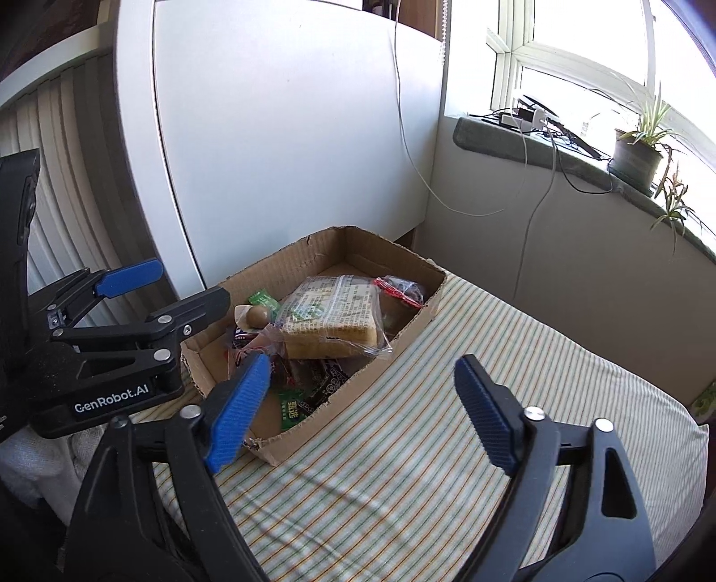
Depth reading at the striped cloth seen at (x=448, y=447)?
about 0.204 m

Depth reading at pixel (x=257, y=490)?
about 0.166 m

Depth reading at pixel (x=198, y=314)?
about 0.120 m

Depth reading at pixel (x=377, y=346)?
about 0.210 m

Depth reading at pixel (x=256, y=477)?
about 0.175 m

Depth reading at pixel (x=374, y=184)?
about 0.517 m

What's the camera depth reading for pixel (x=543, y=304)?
about 0.606 m

